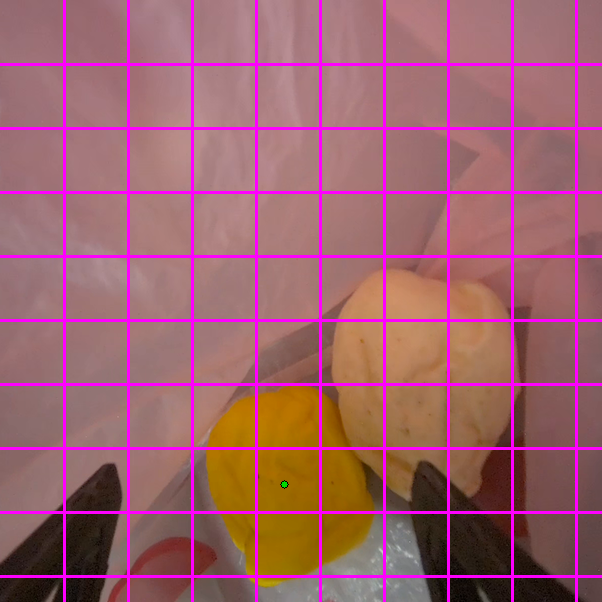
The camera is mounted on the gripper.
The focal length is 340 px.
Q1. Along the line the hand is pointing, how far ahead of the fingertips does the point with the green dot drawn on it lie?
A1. 0.031 m.

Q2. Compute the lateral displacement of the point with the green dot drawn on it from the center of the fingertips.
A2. 0.012 m to the right.

